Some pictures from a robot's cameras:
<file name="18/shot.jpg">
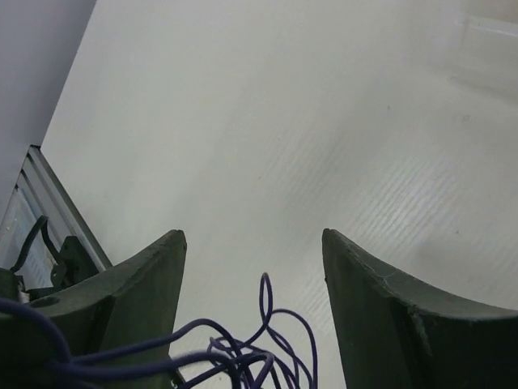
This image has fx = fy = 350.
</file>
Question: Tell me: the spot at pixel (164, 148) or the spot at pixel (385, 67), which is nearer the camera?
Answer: The spot at pixel (385, 67).

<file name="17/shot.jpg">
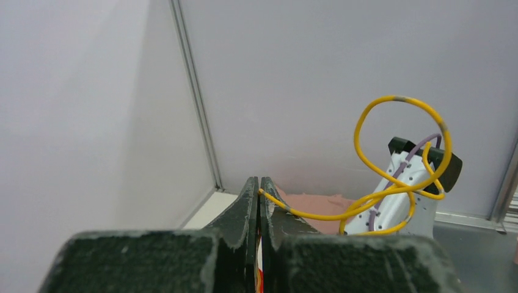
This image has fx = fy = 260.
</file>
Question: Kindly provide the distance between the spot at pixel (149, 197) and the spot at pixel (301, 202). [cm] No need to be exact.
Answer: 52 centimetres.

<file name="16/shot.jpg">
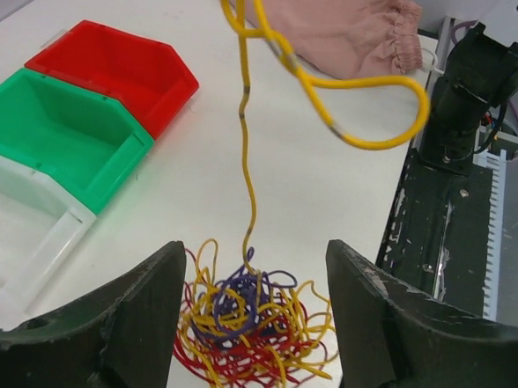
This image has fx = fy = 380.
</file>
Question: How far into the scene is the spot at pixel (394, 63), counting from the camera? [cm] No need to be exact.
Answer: 61 centimetres.

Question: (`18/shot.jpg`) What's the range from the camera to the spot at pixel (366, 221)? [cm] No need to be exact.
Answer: 22 centimetres.

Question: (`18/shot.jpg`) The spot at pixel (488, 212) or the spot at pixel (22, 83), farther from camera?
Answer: The spot at pixel (22, 83).

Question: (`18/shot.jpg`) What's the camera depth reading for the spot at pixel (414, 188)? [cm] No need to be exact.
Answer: 20 centimetres.

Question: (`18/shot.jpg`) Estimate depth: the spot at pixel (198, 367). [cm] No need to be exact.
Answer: 29 centimetres.

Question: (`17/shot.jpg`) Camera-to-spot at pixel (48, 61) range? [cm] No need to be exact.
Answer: 57 centimetres.

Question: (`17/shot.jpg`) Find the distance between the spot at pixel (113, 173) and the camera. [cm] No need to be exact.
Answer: 74 centimetres.

